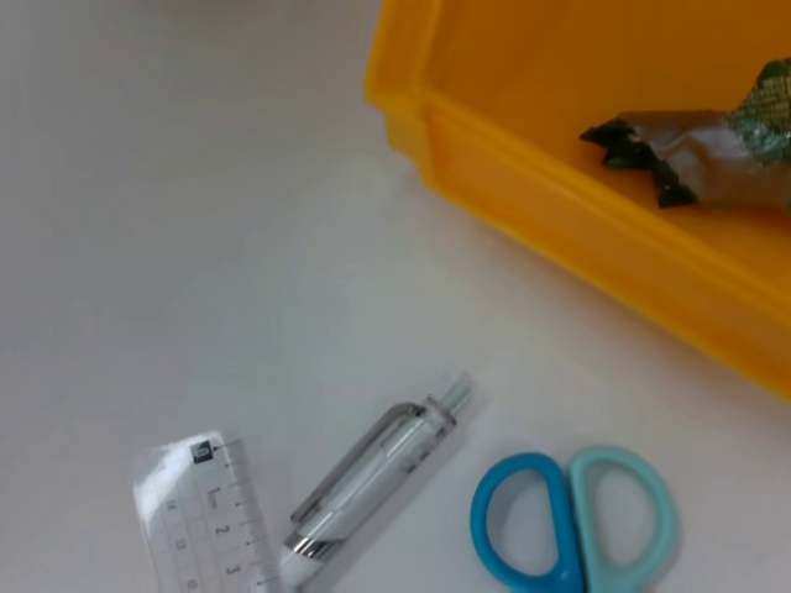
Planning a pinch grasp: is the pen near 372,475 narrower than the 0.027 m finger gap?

yes

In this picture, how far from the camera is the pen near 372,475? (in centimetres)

approx. 19.7 cm

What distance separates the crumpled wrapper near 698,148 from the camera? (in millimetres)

approx. 206 mm

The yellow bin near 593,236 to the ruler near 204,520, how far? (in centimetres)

approx. 12.2 cm

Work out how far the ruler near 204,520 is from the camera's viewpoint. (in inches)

approx. 7.7 in

